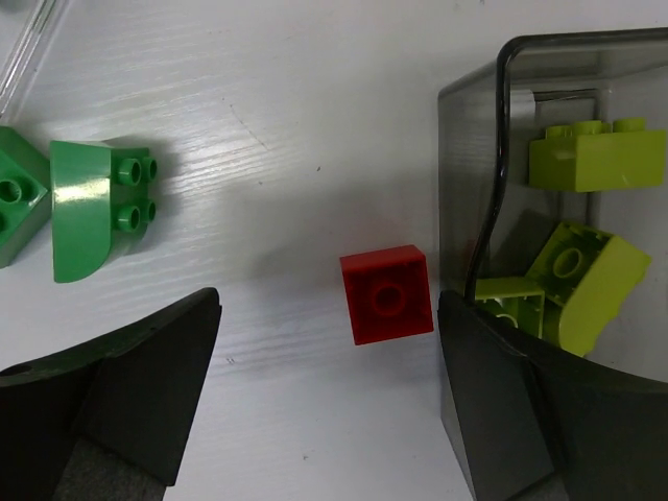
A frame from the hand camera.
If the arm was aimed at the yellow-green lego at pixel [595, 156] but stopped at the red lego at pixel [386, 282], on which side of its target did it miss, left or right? Left
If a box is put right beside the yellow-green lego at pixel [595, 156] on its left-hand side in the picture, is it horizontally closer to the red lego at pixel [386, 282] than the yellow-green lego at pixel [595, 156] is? Yes
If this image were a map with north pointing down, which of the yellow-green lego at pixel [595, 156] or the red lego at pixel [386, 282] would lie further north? The red lego
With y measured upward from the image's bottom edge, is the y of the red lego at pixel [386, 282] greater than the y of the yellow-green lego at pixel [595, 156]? No
